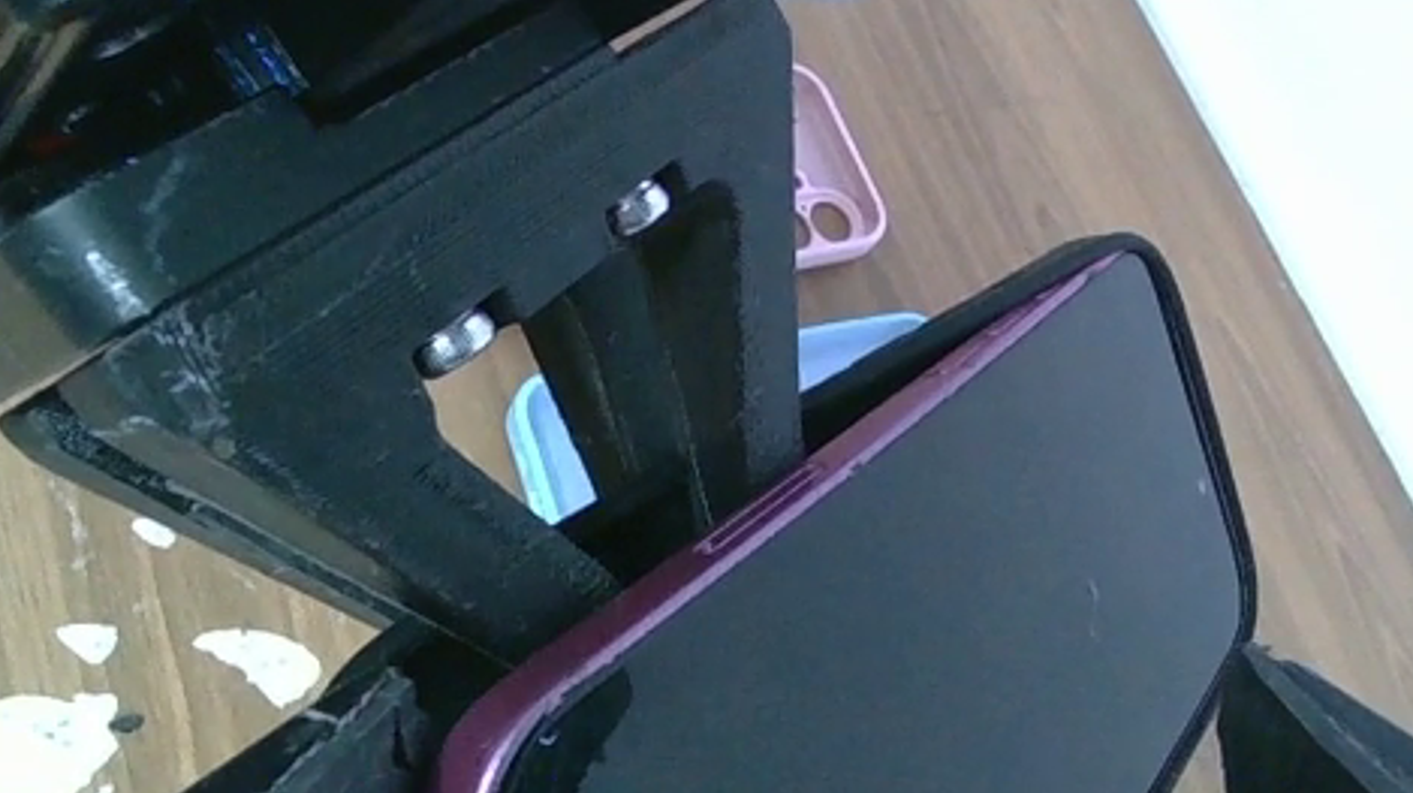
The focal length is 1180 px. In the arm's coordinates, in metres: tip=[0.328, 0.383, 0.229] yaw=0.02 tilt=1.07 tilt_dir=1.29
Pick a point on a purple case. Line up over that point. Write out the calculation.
Purple case: at (477, 758)
Going straight down, the gripper lands at: (764, 761)
Error right in the picture: about -0.027 m
Error up in the picture: about -0.003 m
Picture right, in the arm's axes = (cos(yaw), sin(yaw)) = (cos(0.02), sin(0.02)) = (1.000, 0.020)
Picture up, in the arm's axes = (-sin(yaw), cos(yaw)) = (-0.020, 1.000)
Move = error right * picture right + error up * picture up = -0.027 * (1.000, 0.020) + (-0.003) * (-0.020, 1.000) = (-0.027, -0.004) m
New position = tip + move = (0.328, 0.383) + (-0.027, -0.004) = (0.301, 0.379) m
Distance to move = sqrt((-0.027)^2 + (-0.004)^2) = 0.027 m
Lined up before moving (within 0.02 m)? 0.027 >= 0.02, so no
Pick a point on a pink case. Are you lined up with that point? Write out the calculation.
Pink case: at (839, 203)
Going straight down, the gripper lands at: (764, 761)
Error right in the picture: about 0.113 m
Error up in the picture: about 0.227 m
Picture right, in the arm's axes = (cos(yaw), sin(yaw)) = (cos(0.02), sin(0.02)) = (1.000, 0.020)
Picture up, in the arm's axes = (-sin(yaw), cos(yaw)) = (-0.020, 1.000)
Move = error right * picture right + error up * picture up = 0.113 * (1.000, 0.020) + 0.227 * (-0.020, 1.000) = (0.108, 0.229) m
New position = tip + move = (0.328, 0.383) + (0.108, 0.229) = (0.436, 0.612) m
Distance to move = sqrt(0.108^2 + 0.229^2) = 0.253 m
Lined up (within 0.02 m)? 0.253 >= 0.02, so no
